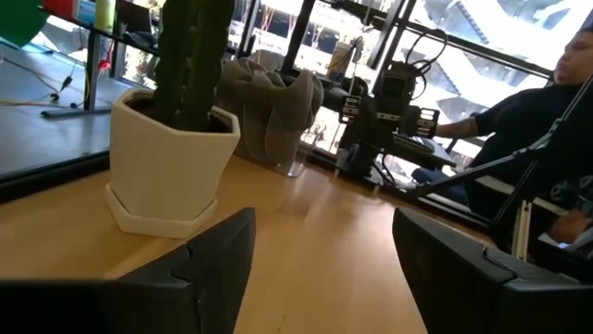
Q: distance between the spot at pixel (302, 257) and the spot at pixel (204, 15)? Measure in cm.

Roughly 30.2 centimeters.

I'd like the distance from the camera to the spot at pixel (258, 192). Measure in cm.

Roughly 52.5 centimeters.

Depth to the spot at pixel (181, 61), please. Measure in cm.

Roughly 29.4 centimeters.

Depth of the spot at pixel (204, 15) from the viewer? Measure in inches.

Roughly 11.0 inches.

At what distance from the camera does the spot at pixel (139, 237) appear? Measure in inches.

Roughly 12.9 inches.

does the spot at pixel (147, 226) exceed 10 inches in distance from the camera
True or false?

True.

